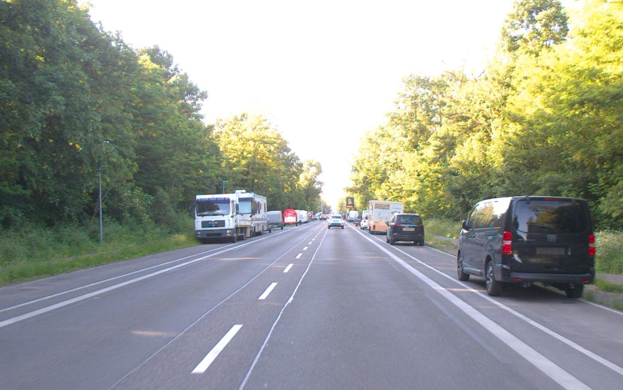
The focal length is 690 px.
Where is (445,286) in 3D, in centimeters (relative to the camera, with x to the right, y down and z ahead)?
(297, 192, 1500)

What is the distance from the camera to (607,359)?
734cm

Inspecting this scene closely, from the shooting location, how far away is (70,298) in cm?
1382

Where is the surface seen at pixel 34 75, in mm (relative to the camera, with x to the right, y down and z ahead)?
(-10524, -4328, 27037)

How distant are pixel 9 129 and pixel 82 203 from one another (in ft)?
56.0

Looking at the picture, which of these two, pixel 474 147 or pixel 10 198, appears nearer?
pixel 10 198

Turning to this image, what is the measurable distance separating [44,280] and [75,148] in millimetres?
17329

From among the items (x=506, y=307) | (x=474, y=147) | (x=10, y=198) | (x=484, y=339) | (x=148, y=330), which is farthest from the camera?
(x=474, y=147)

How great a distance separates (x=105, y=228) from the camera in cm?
4112

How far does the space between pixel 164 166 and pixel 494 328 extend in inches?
1762

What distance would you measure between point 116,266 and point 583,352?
59.8ft

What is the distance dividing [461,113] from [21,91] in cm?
3167

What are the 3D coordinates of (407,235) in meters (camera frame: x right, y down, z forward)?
(5.03, 2.06, 35.87)

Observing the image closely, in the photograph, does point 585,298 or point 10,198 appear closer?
point 585,298

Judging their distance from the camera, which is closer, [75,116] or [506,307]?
[506,307]

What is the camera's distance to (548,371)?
6.72 metres

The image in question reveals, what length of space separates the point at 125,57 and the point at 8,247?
18.3 metres

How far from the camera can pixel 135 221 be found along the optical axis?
45442 mm

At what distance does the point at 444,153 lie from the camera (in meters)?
58.0

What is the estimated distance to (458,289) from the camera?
14.6 metres

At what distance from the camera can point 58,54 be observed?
27.3 meters

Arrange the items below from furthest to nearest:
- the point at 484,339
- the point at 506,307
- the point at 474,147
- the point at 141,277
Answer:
the point at 474,147, the point at 141,277, the point at 506,307, the point at 484,339

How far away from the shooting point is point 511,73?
53.6m
